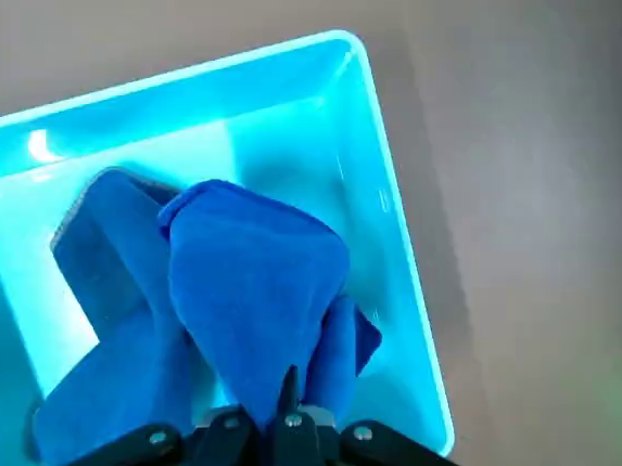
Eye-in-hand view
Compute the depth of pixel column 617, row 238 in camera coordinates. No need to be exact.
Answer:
0.35 meters
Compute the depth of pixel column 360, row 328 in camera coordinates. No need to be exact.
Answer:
0.22 meters
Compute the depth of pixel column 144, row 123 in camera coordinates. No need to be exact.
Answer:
0.26 meters
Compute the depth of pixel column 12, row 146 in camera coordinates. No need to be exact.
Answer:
0.23 meters
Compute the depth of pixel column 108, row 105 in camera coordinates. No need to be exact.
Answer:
0.21 meters
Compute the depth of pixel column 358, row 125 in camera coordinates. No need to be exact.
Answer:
0.25 meters
